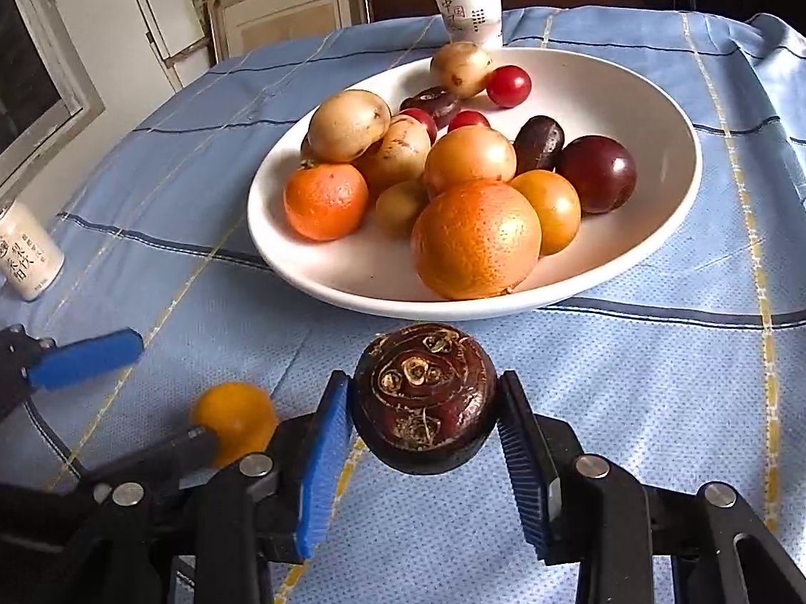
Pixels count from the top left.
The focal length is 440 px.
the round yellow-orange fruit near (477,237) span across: 4.6 centimetres
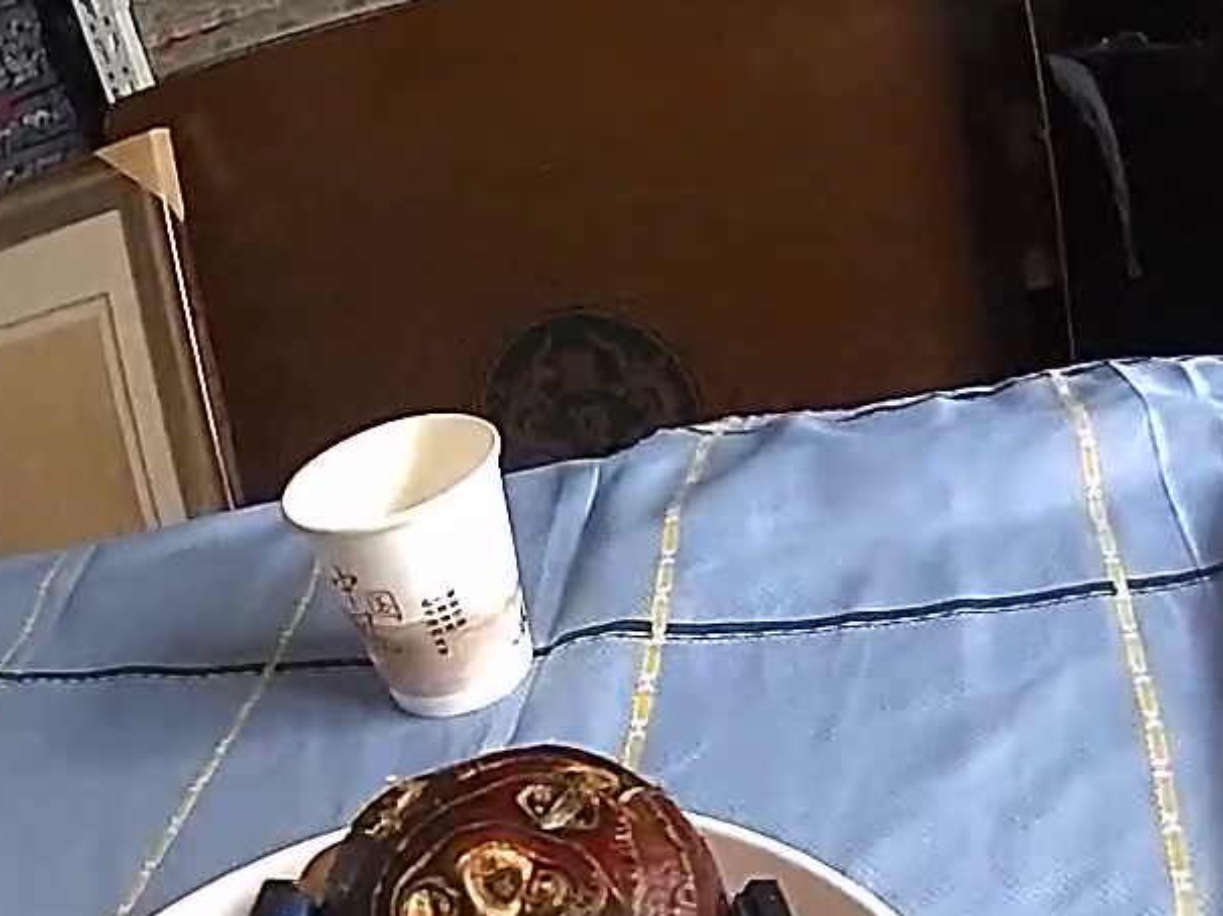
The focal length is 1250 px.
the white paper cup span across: 5.9 centimetres
